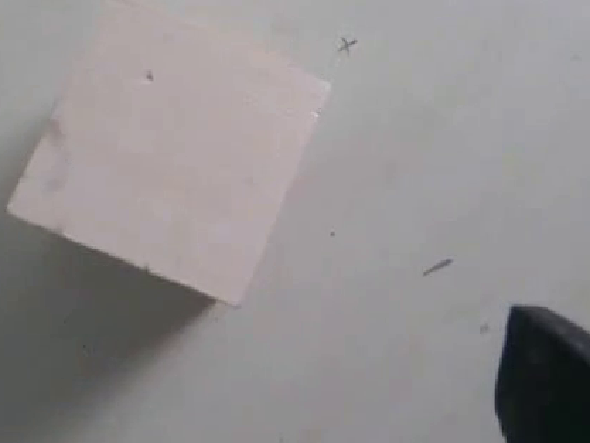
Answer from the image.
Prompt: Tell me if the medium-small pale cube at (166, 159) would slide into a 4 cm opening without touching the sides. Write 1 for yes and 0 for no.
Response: 0

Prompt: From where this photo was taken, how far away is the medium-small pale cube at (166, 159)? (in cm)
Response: 22.3 cm

